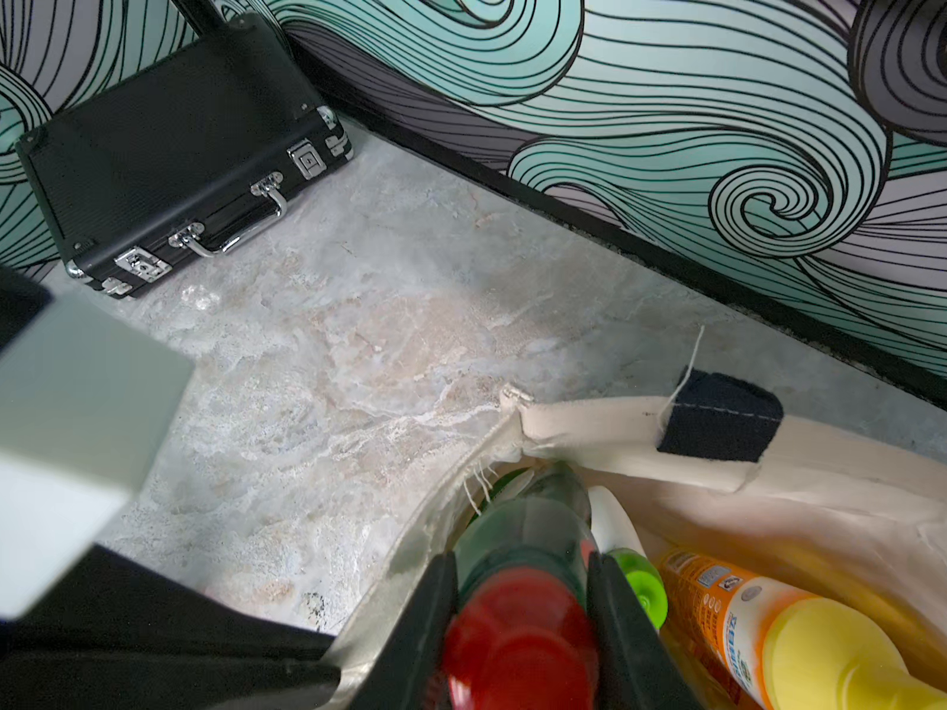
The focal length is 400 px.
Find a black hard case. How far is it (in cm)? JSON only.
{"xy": [151, 161], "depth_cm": 42.0}
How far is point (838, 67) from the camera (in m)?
0.256
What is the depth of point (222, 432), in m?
0.397
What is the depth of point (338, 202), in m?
0.473
